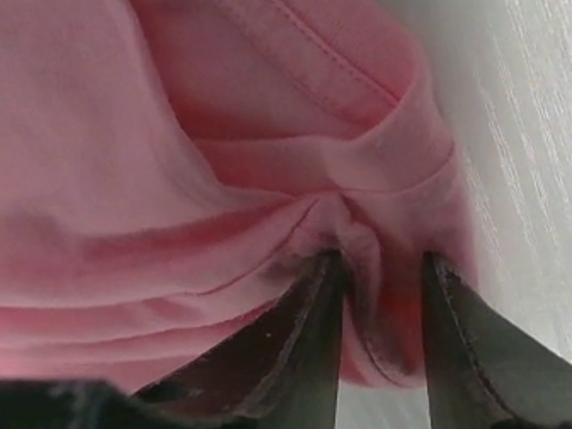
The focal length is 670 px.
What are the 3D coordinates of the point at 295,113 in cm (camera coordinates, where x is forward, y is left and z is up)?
(14.0, -0.2, 2.2)

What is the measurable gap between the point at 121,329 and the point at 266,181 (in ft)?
0.187

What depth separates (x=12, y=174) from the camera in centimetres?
15.9

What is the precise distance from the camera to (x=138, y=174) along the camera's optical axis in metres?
0.149

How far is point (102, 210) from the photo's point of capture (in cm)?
15.6

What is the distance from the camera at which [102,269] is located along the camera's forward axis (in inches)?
6.43

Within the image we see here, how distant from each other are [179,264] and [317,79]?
5.4cm

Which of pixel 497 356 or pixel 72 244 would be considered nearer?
pixel 497 356

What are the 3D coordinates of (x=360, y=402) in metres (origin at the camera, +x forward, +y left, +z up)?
(0.183, -0.020, -0.052)

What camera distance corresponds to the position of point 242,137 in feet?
0.475

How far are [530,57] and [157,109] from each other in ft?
0.254

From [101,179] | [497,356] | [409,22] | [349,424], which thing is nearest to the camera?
[497,356]

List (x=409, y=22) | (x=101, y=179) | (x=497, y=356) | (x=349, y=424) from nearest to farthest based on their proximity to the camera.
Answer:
(x=497, y=356) < (x=409, y=22) < (x=101, y=179) < (x=349, y=424)

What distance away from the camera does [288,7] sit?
0.130 metres

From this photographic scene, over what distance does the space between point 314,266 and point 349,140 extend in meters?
0.027

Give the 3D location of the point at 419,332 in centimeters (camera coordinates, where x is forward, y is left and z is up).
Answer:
(15.8, -3.2, -2.9)

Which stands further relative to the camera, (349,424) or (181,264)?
(349,424)

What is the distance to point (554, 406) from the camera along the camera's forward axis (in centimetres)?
6.4

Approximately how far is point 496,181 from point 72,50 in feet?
0.308

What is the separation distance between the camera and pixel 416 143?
132 millimetres

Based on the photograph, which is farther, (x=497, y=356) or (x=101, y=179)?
(x=101, y=179)

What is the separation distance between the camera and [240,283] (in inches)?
6.12
